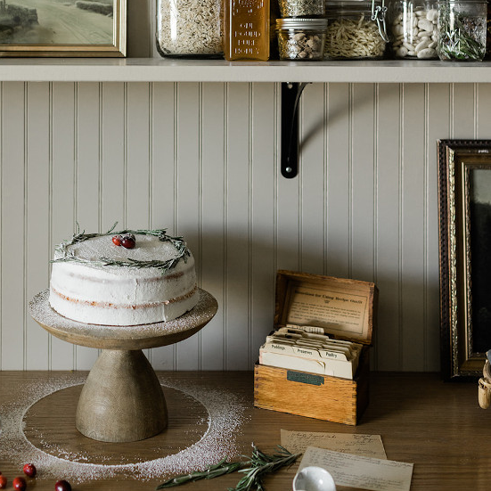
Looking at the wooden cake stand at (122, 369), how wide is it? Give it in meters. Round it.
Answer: 0.22 m
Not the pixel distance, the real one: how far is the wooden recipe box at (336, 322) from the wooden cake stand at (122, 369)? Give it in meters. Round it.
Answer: 0.31 m
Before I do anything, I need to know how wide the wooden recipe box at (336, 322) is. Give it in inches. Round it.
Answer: 5 in
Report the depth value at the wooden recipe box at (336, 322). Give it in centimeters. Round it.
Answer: 162 cm
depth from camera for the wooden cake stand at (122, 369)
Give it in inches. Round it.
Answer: 58 in
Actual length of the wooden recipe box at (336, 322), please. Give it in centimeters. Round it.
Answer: 19 cm
